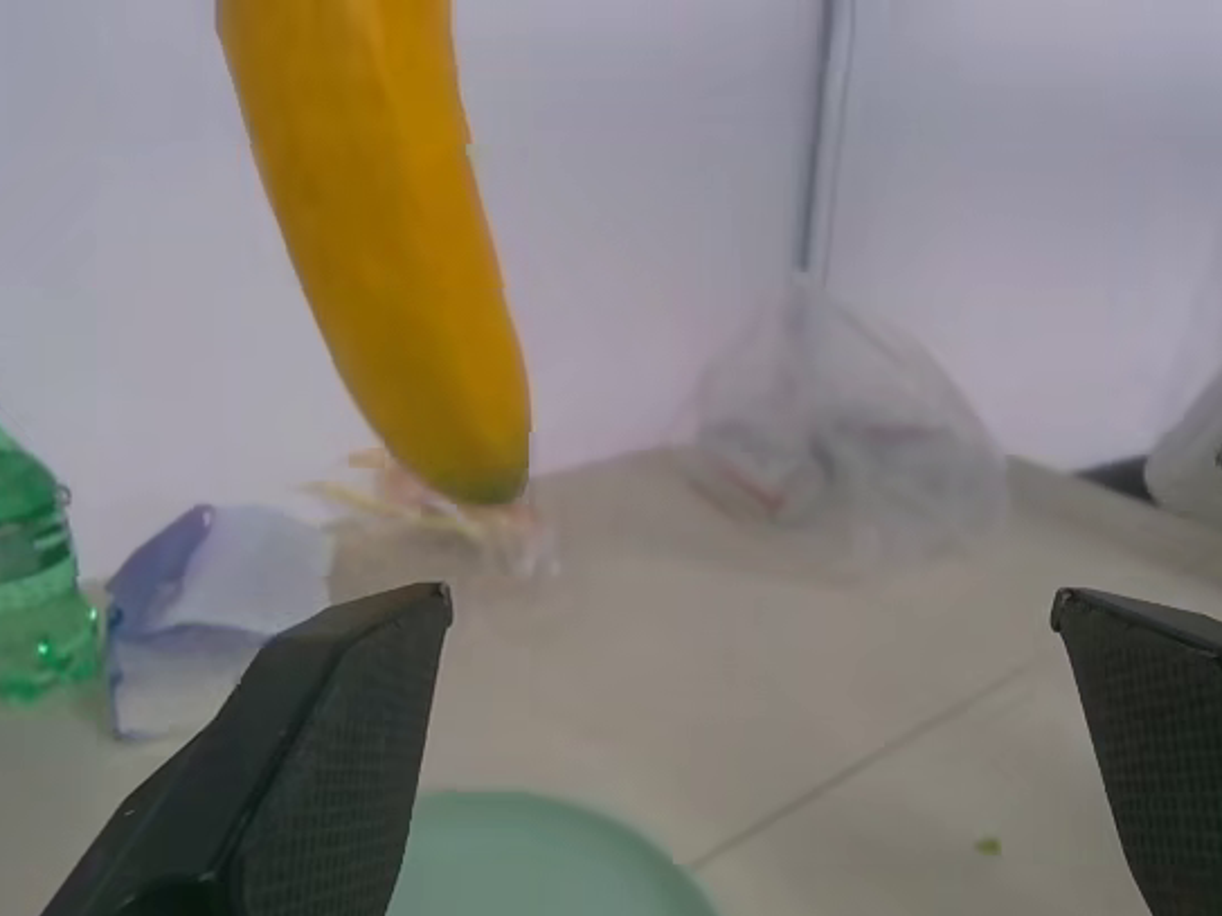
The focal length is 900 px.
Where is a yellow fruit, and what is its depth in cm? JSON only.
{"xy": [345, 84], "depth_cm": 12.5}
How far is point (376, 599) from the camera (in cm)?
9.8
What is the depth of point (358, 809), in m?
0.07
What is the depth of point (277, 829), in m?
0.06
